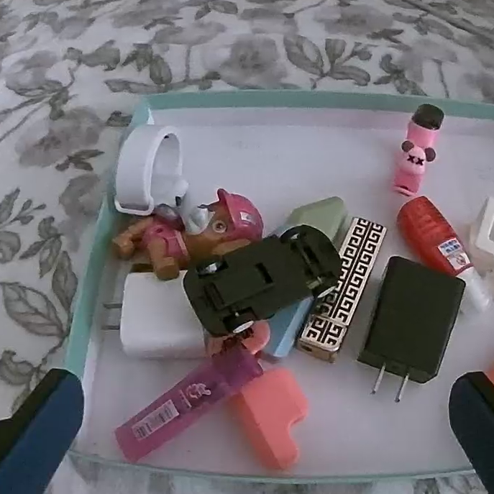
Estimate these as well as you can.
1. check: width of the black toy car at (232, 290) < 7 centimeters?
Yes
2. depth from camera for the pink helmet at (244, 215)
Use centimetres.
22.3 centimeters
3. What's the range from the camera to the black toy car at (232, 290)? Use centimetres.
18.7 centimeters
